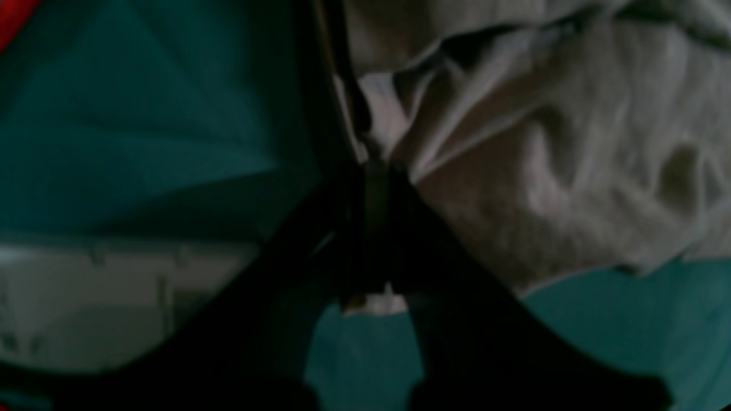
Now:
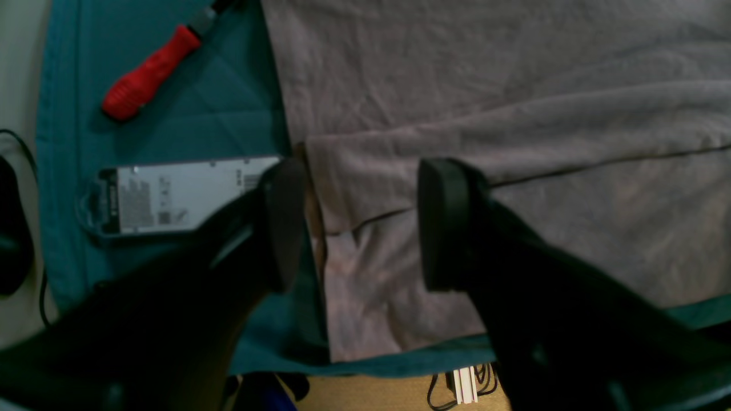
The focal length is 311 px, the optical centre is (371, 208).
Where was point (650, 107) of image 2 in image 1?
out of view
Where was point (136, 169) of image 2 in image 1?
out of view
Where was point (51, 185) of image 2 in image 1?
out of view
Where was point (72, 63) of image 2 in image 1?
out of view
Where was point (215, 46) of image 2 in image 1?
out of view
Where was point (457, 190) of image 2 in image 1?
moved
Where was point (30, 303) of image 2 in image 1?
out of view
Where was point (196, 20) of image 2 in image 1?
out of view
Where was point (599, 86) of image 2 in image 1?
out of view
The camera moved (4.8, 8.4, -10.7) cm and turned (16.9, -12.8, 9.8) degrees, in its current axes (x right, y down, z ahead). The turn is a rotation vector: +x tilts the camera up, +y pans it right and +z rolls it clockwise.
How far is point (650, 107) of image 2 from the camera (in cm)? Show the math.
Same point in image 1: out of view, so can't triangulate
Depth ≈ 20.4 cm
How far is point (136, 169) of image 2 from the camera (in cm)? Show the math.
Same point in image 1: out of view, so can't triangulate
Depth ≈ 20.7 cm
